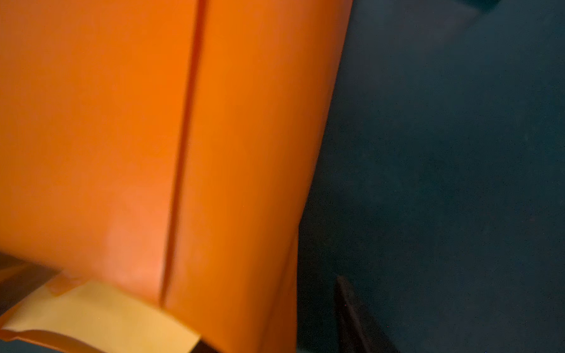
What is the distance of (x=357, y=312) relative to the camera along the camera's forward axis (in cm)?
7.5

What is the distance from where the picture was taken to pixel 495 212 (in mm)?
100

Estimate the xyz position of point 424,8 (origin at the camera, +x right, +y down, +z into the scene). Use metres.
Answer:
(0.082, -0.091, 0.113)

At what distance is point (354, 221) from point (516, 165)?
0.084 meters

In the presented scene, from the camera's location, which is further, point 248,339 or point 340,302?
point 340,302

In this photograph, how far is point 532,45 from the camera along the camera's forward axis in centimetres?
10.2

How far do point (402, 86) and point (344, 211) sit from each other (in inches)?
2.86

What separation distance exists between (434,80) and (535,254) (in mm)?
93

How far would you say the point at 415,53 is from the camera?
11.2 cm

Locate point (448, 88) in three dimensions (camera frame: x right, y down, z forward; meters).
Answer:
(0.090, -0.045, 0.108)

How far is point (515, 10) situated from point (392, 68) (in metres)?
0.071

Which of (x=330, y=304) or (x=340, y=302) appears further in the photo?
(x=330, y=304)

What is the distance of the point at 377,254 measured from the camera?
0.108 metres

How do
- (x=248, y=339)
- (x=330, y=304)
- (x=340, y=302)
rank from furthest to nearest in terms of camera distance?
(x=330, y=304), (x=340, y=302), (x=248, y=339)

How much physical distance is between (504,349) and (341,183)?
10.0 centimetres

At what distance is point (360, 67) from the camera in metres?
0.117

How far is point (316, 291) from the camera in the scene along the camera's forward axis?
0.366 feet

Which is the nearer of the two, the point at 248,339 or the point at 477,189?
the point at 248,339

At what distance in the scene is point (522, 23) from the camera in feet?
0.341

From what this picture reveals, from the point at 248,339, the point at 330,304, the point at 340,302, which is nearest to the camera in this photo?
the point at 248,339

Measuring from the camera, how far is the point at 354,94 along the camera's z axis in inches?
4.57

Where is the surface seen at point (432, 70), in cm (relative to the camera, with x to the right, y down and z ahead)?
(8.3, -5.5, 11.0)
